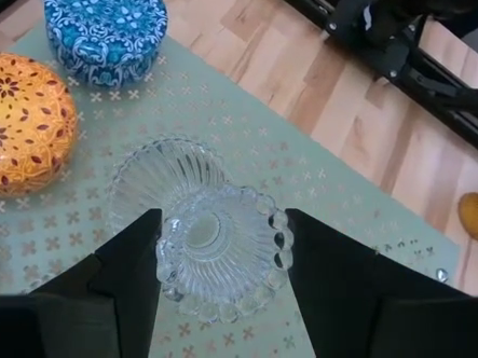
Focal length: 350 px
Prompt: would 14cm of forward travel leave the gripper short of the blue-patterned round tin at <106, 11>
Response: no

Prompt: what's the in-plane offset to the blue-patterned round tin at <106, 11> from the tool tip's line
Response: left by 5.7cm, then up by 7.0cm

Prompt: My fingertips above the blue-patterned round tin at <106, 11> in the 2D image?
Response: no

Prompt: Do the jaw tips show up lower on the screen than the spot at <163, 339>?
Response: no

